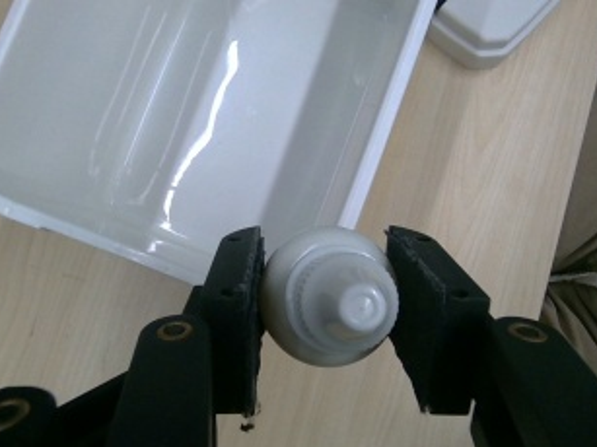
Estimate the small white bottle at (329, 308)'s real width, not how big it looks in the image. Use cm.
approx. 2.8 centimetres
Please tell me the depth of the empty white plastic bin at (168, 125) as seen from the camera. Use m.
approx. 0.315 metres
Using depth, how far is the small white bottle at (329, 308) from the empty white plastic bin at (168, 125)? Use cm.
approx. 27.1 centimetres
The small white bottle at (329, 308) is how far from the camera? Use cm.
approx. 8.0 centimetres
